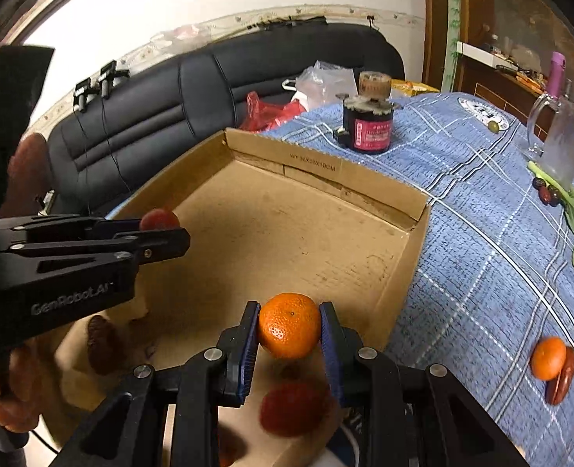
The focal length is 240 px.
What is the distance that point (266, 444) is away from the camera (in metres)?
0.094

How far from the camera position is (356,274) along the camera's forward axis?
157 mm

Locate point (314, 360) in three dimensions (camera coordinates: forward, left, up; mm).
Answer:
(125, -16, -73)

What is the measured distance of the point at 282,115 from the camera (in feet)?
2.122

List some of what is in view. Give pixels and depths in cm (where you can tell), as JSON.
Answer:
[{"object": "bench", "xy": [477, 228], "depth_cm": 16.8}, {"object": "dark red date", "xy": [561, 380]}, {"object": "orange", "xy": [289, 325], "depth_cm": 9.6}]

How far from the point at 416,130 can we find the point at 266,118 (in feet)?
1.663

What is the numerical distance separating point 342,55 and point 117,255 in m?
1.156

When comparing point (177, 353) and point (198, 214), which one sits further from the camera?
point (198, 214)

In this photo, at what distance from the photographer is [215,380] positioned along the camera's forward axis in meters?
0.064

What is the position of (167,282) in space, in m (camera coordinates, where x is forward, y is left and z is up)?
(0.161, 0.089, -0.035)

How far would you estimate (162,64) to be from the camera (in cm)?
74.3

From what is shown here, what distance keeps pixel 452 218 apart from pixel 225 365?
0.684ft

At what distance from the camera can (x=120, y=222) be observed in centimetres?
13.2

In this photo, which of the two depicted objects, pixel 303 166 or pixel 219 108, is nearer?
pixel 303 166

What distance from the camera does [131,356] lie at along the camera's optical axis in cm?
12.4

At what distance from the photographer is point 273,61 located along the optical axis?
0.809m

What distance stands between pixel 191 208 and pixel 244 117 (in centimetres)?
81.6

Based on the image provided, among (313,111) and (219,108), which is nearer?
(313,111)
